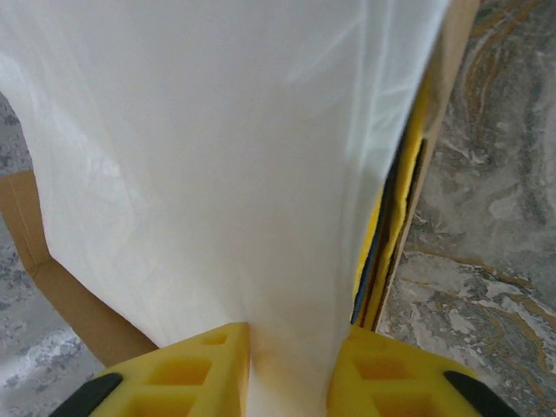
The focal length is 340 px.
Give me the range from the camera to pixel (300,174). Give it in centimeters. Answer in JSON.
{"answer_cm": 9.2}
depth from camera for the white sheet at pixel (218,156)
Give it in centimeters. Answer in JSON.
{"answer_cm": 10.6}
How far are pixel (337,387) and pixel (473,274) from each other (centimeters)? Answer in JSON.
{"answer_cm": 6.0}
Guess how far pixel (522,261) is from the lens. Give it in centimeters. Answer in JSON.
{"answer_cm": 8.9}
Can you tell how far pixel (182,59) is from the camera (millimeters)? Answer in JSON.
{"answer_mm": 101}
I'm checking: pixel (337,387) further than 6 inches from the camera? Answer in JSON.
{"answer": false}
